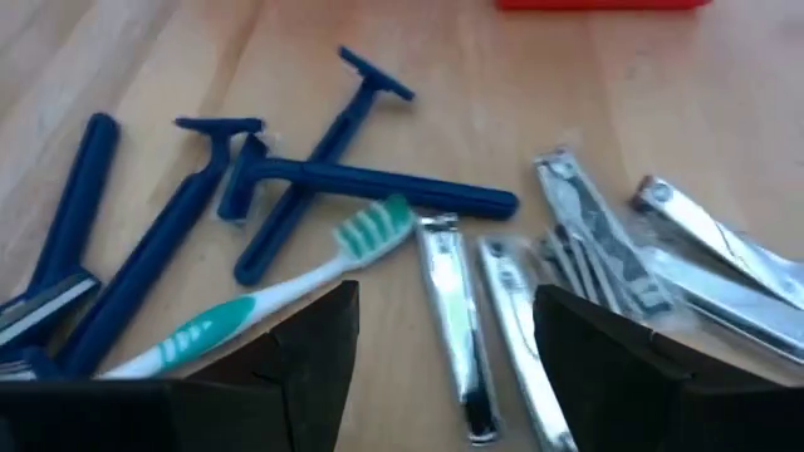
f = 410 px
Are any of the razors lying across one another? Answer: Yes, two of them cross.
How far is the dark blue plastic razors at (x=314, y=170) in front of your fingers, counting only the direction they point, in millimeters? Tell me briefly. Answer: The dark blue plastic razors at (x=314, y=170): 54 millimetres.
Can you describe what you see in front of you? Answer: Several personal care items are spread out on a light wooden surface, including dark blue razors, a toothbrush and shiny metal nail clippers. Part of a red object shows at the top edge, and my dark gripper fingers are at the bottom.
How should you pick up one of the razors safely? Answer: By the handle, away from the blade.
